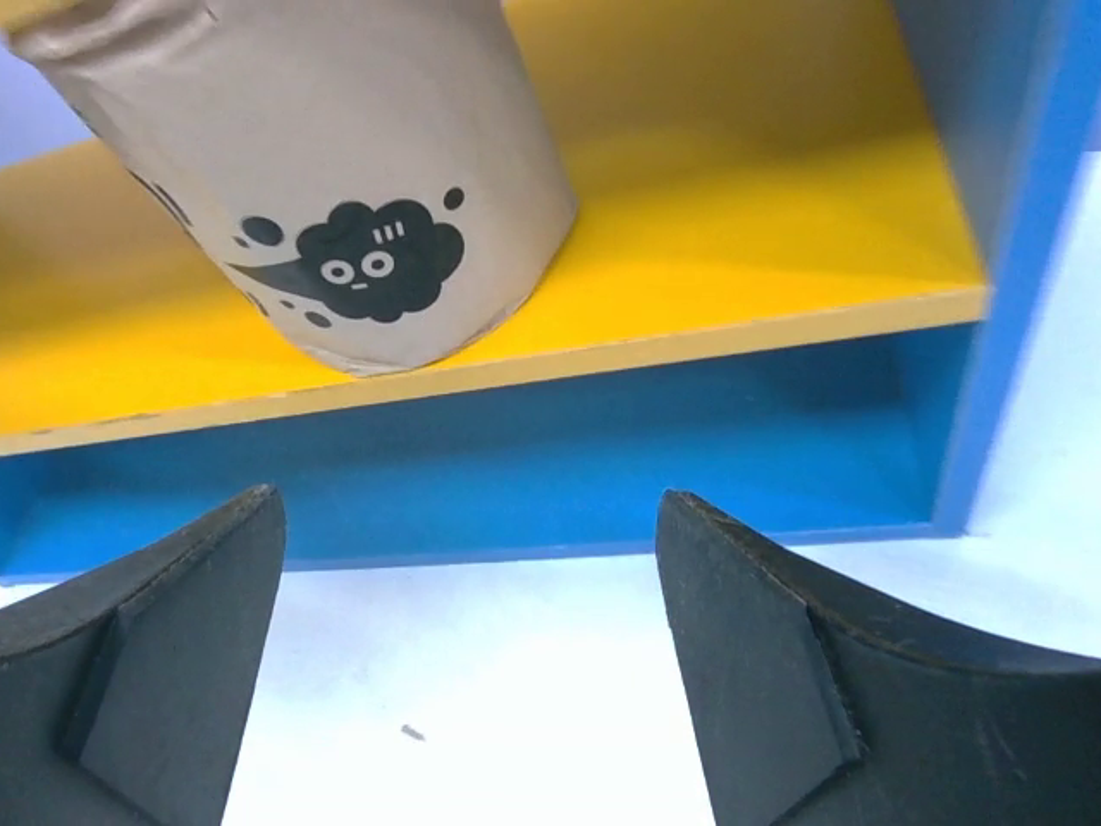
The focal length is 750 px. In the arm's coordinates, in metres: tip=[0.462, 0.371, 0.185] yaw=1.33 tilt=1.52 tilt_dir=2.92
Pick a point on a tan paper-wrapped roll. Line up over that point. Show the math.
Tan paper-wrapped roll: at (325, 128)
Spot straight below the gripper: (642, 719)
Error right in the picture ≈ -0.015 m
Error up in the picture ≈ 0.067 m
Picture right, in the arm's axes = (cos(yaw), sin(yaw)) = (cos(1.33), sin(1.33)) = (0.238, 0.971)
Picture up, in the arm's axes = (-sin(yaw), cos(yaw)) = (-0.971, 0.238)
Move = error right × picture right + error up × picture up = -0.015 × (0.238, 0.971) + 0.067 × (-0.971, 0.238) = (-0.069, 0.001) m
New position = tip + move = (0.462, 0.371) + (-0.069, 0.001) = (0.393, 0.372) m
Distance to move = √((-0.069)² + 0.001²) = 0.069 m
Lined up already (within 0.02 m)? 0.069 ≥ 0.02, so no
